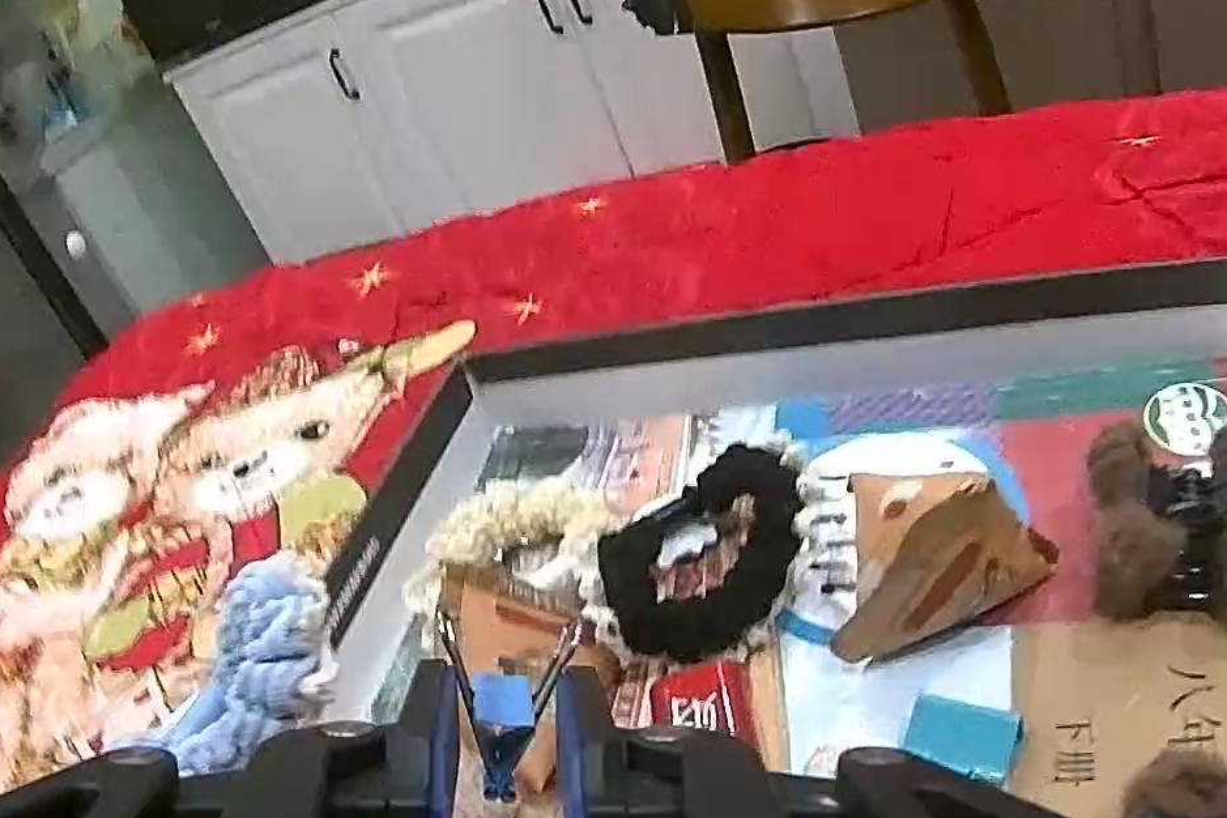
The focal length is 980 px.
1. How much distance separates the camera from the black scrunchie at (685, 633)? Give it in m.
Around 0.245 metres.
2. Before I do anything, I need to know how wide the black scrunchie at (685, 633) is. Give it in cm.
Around 5.8 centimetres.
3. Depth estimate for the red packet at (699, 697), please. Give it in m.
Around 0.231 metres.
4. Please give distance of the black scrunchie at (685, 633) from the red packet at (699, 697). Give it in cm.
Around 2.0 centimetres.
